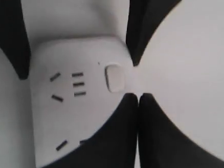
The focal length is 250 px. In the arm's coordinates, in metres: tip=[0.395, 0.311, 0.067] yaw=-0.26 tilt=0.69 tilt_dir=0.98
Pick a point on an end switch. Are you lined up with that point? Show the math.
End switch: pixel (115, 77)
Where the gripper would land if lowered straight down: (107, 126)
Offset right in the picture ≈ -0.001 m
Offset up in the picture ≈ 0.033 m
Picture right, in the arm's axes = (cos(yaw), sin(yaw)) = (cos(-0.26), sin(-0.26)) = (0.966, -0.257)
Picture up, in the arm's axes = (-sin(yaw), cos(yaw)) = (0.257, 0.966)
Move = offset right · picture right + offset up · picture up = -0.001 · (0.966, -0.257) + 0.033 · (0.257, 0.966) = (0.008, 0.032) m
Target = tip + move = (0.395, 0.311) + (0.008, 0.032) = (0.403, 0.343) m
Distance to move = √(0.008² + 0.032²) = 0.033 m
Lined up (within 0.02 m)? 0.033 ≥ 0.02, so no
